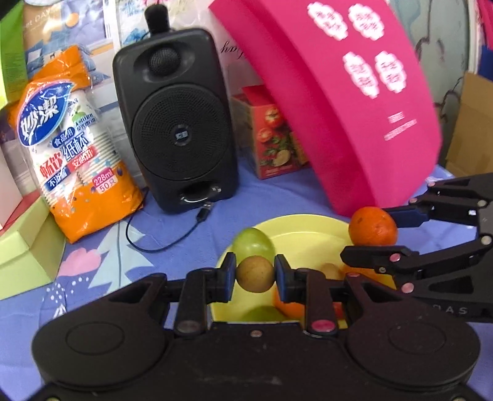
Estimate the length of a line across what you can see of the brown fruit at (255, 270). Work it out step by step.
Actual size ≈ 2.3 cm
Edges: (255, 255), (255, 293)
Size in the image = 293 − 255 = 38 px
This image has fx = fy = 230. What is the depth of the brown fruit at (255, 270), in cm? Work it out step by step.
Distance = focal length × actual size ÷ size in the image = 230 × 2.3 ÷ 38 = 13.9 cm
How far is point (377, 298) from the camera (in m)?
0.08
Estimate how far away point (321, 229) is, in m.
0.26
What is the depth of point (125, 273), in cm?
23.1
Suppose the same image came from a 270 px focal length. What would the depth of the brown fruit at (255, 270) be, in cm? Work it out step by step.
Distance = focal length × actual size ÷ size in the image = 270 × 2.3 ÷ 38 = 16.3 cm
